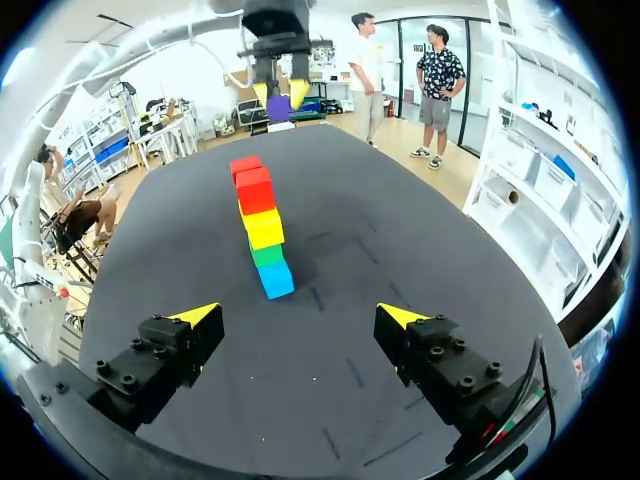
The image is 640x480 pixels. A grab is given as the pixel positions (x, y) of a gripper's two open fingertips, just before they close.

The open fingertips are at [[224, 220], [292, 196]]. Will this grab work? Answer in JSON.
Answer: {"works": true}

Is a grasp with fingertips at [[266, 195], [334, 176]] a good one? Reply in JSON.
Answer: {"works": false, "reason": "finger_hits_object"}

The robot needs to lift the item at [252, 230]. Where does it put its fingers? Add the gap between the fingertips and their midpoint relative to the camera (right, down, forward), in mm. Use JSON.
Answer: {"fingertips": [[229, 212], [285, 196]], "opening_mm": 56, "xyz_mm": [-47, -28, 195]}

